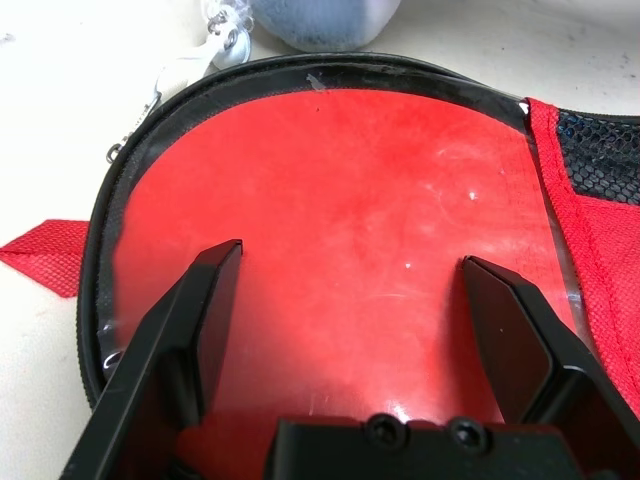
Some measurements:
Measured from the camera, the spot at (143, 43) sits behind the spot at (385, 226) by 4.2cm.
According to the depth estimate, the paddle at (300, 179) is 12.9cm from the camera.
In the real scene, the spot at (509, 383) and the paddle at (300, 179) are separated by 8.3cm, point to point.
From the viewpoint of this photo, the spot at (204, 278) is 9.5cm away.
